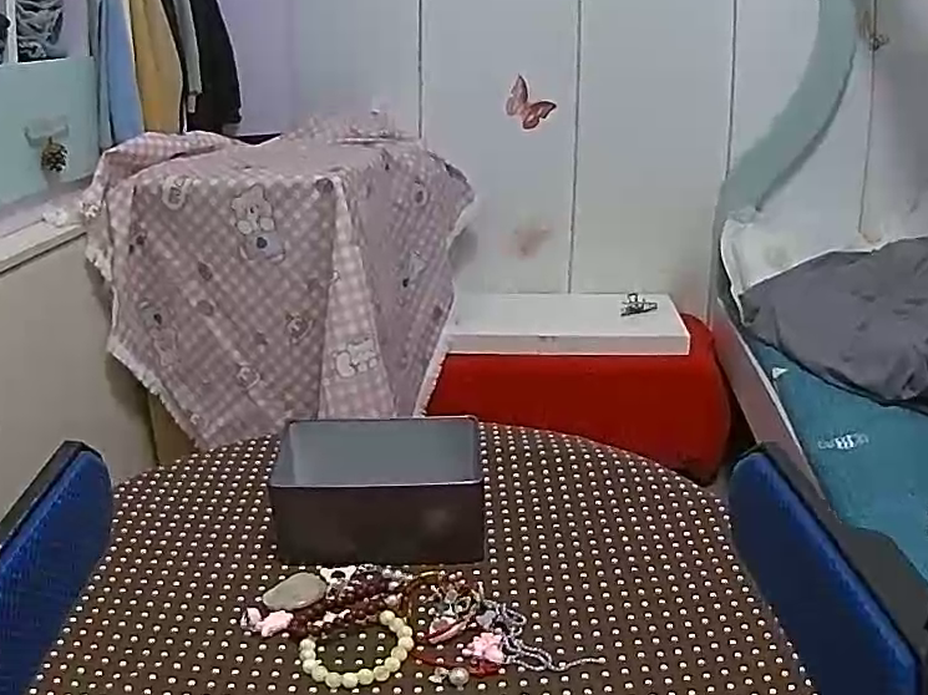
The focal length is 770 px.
Question: Is the dark grey rectangular metal box more than 9 cm wide, edge to edge? Return a boolean.
Answer: true

Question: How far away does the dark grey rectangular metal box sit from the point where this was shot? Tell me briefly.
Answer: 47.5 cm, roughly.

